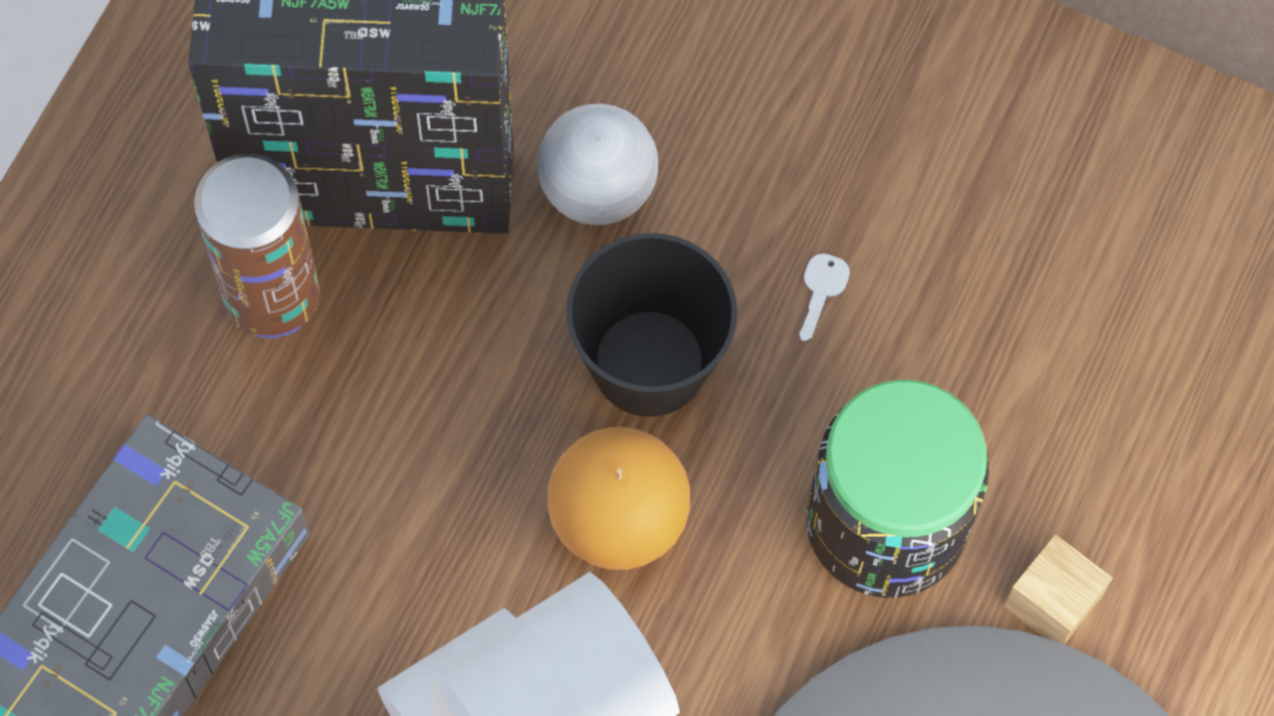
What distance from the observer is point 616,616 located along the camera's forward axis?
1.10 m

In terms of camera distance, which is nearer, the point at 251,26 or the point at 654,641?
the point at 251,26

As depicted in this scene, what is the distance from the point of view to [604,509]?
151.8 cm

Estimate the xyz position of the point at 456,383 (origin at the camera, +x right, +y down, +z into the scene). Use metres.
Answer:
(-0.099, 0.014, 1.612)

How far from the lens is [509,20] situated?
1692mm

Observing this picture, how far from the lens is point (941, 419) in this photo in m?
1.49

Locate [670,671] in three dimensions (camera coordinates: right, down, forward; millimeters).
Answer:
(18, 166, 1556)

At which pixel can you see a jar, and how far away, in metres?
(897,488), 1.471 metres

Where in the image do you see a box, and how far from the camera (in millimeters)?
(365, 105), 1496 millimeters

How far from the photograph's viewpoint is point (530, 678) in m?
1.09

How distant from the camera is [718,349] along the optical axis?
156.5cm

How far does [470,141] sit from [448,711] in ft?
1.20

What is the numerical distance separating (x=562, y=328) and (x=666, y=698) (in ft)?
1.78

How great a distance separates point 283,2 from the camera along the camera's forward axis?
4.826 feet

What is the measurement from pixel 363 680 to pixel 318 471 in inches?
4.70

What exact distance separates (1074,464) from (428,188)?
1.251 ft

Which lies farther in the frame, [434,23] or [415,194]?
[415,194]

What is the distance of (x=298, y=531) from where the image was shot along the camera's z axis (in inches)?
61.16
